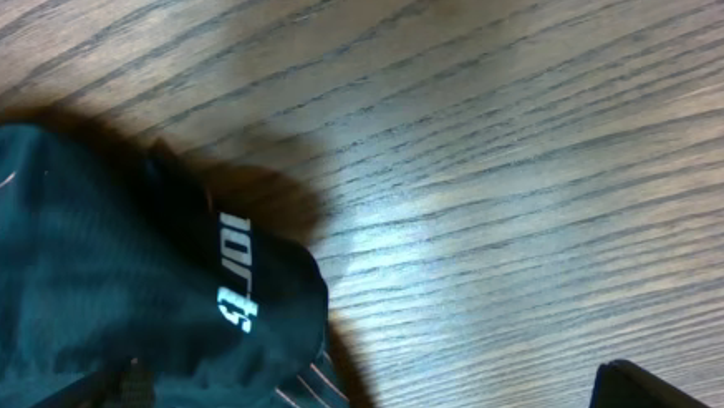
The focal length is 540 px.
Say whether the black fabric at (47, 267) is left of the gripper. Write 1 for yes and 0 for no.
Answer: 1
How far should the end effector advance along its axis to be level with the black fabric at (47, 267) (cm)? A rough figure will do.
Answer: It's 5cm.
